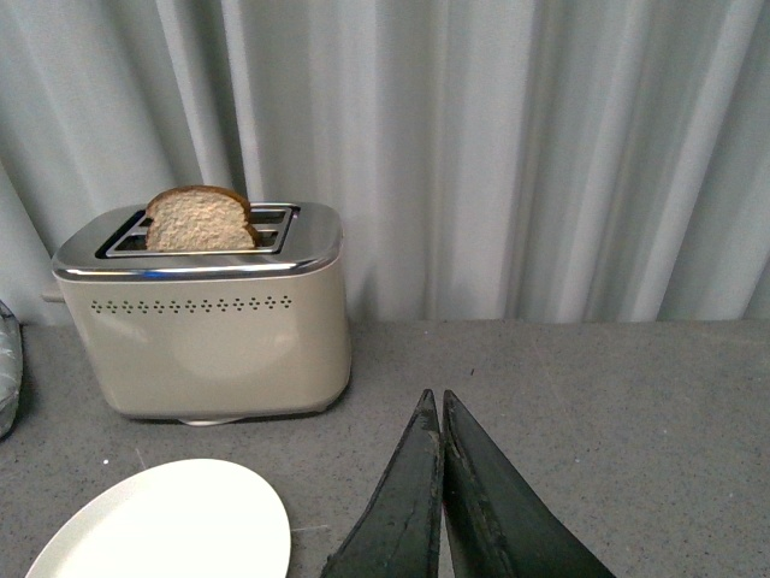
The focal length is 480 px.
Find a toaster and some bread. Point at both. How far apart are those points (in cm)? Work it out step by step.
Toaster: pixel (199, 337), depth: about 42.0 cm
Bread: pixel (199, 217), depth: about 42.7 cm
Gap in the image plane: about 10.7 cm
Depth gap = 42.7 - 42.0 = 0.7 cm
Straight-line distance = sqrt(gap in the image plane^2 + depth gap^2) = sqrt(10.7^2 + 0.7^2) = 10.7 cm
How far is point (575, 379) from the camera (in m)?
0.54
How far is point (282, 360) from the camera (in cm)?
44.0
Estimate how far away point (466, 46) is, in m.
0.50
